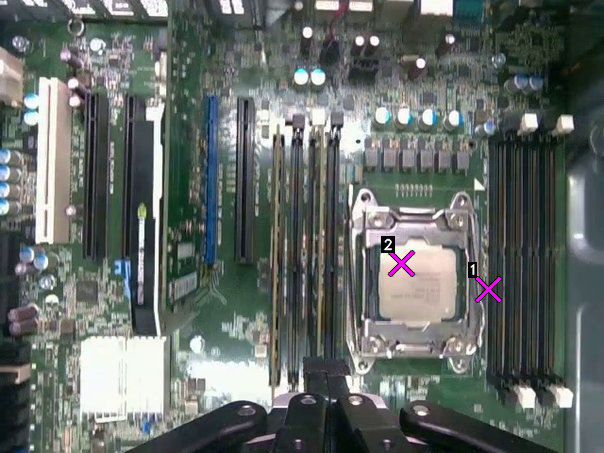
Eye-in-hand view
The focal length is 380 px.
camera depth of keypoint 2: 20.6 centimetres
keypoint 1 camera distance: 21.5 centimetres
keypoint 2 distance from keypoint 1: 5.6 centimetres
